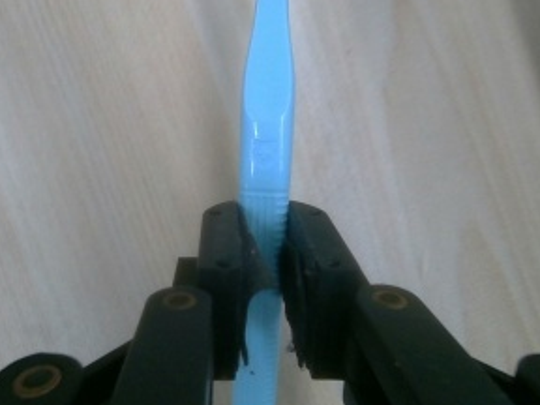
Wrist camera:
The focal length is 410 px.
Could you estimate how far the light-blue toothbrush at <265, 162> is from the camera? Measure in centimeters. 7.6
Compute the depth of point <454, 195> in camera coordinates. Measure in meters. 0.144
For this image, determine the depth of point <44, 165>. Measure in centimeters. 12.9
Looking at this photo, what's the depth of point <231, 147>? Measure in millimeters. 135
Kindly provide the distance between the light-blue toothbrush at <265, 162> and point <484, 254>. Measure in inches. 4.1
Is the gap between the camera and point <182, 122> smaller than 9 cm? No
